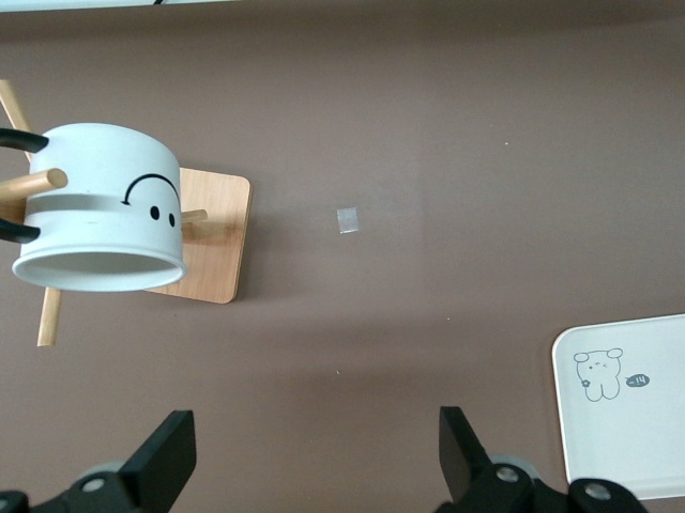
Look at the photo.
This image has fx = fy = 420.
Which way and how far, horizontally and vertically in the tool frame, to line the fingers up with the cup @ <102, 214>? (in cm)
12.7 centimetres to the left, 8.2 centimetres up.
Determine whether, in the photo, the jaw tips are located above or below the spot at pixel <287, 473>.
Above.
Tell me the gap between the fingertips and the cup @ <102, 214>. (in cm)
About 16.9 centimetres.
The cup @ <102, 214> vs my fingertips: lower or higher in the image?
Higher.
